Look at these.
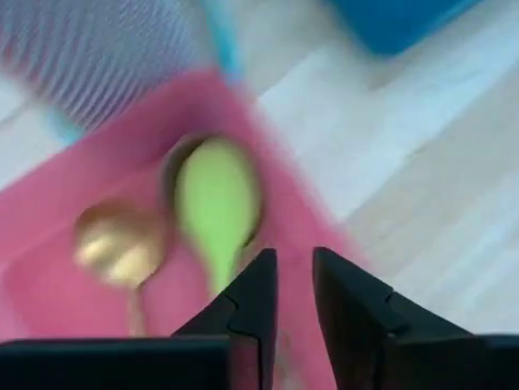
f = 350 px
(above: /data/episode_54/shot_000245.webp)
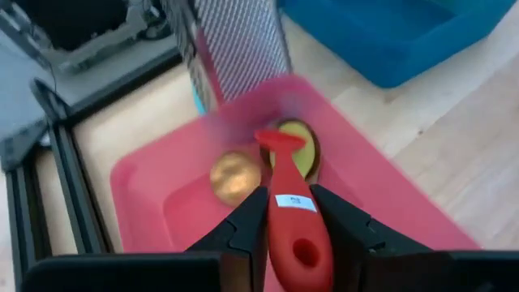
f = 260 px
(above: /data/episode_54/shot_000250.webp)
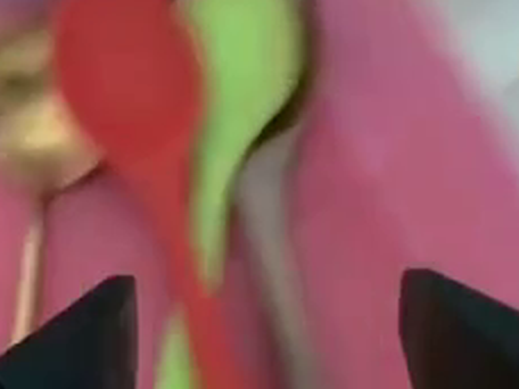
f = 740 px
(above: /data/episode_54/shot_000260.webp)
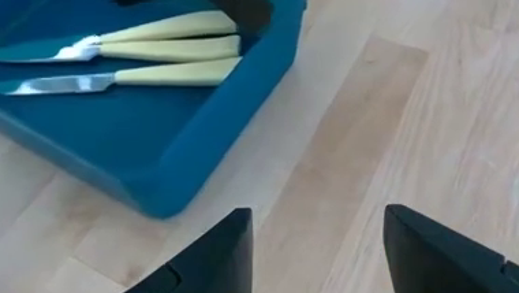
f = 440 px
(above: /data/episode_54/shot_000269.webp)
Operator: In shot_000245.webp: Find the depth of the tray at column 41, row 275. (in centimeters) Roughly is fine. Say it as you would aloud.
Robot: twenty centimetres
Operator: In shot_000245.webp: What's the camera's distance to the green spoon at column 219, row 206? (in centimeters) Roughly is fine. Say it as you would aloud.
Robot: eighteen centimetres
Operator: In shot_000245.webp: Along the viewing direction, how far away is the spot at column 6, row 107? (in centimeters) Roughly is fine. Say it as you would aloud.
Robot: twenty-one centimetres
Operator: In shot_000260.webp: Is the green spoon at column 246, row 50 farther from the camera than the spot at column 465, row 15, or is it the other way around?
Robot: the spot at column 465, row 15
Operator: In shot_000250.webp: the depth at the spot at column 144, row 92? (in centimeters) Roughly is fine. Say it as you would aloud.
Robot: thirty-eight centimetres
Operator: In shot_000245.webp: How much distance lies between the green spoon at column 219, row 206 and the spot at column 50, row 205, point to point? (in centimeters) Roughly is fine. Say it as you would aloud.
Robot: nine centimetres
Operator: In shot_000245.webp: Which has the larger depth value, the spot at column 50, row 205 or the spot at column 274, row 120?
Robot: the spot at column 274, row 120
